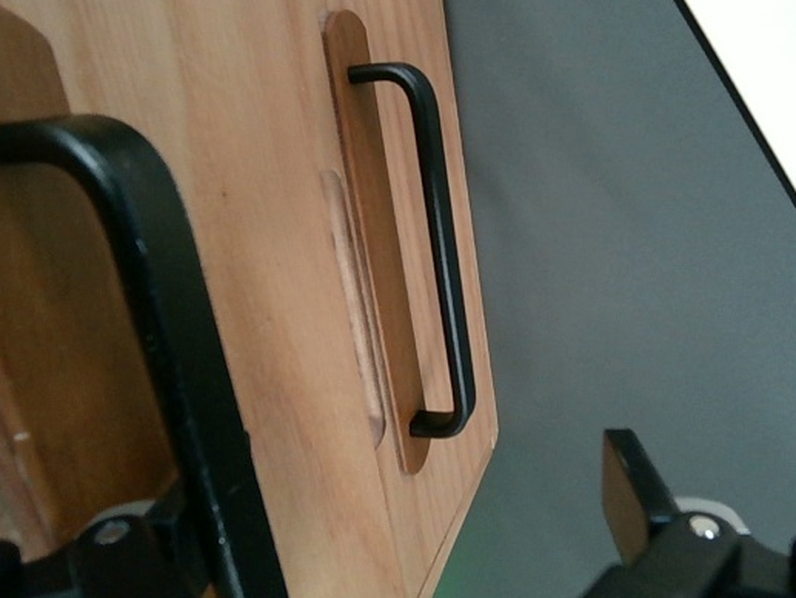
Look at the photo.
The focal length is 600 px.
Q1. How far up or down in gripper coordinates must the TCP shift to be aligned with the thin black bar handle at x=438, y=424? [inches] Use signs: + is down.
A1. 1.9

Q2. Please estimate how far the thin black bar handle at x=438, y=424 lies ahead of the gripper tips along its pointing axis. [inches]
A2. 4.5

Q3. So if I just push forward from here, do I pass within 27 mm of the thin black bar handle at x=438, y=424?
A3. No

